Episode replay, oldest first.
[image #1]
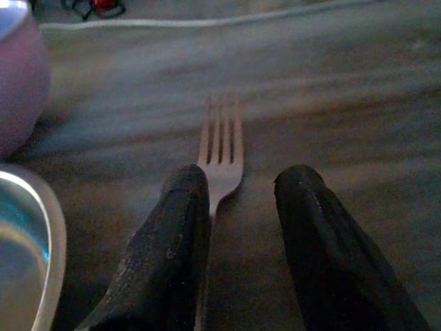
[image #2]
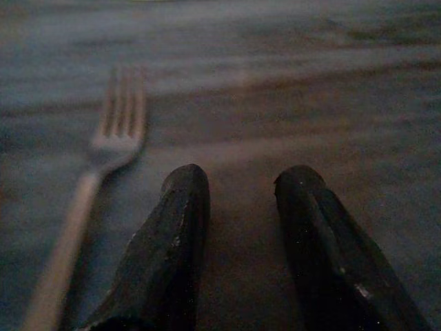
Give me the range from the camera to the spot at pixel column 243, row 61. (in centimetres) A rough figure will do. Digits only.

17

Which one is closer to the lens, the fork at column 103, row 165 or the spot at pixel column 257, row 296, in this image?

spot at pixel column 257, row 296

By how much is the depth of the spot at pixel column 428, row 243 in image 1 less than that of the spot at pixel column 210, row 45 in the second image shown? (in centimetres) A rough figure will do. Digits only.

9

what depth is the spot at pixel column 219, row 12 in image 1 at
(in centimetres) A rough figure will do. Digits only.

26

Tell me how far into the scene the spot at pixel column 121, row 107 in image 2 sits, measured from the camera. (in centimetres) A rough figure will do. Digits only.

14

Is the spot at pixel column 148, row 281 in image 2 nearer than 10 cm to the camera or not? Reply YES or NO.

YES.

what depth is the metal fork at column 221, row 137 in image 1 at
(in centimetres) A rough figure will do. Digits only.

14

